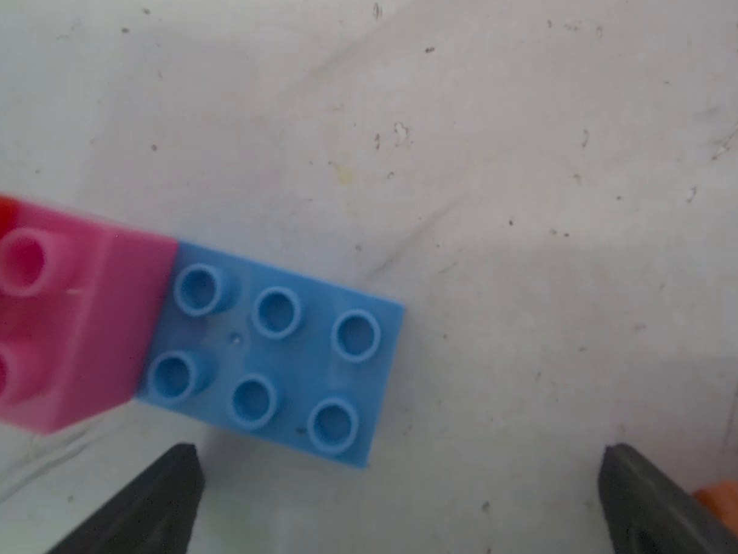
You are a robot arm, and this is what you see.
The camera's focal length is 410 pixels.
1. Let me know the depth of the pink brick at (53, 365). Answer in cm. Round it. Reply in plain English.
The distance from the camera to the pink brick at (53, 365) is 6 cm.
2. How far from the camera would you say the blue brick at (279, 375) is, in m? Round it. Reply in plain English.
The z-distance from the camera to the blue brick at (279, 375) is 0.08 m.
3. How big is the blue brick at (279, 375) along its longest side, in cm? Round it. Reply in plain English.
A ruler laid along the blue brick at (279, 375) would read about 5 cm.
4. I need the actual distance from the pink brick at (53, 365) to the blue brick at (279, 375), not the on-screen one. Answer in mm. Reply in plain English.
The estimated distance from the blue brick at (279, 375) to the pink brick at (53, 365) is 35 mm.
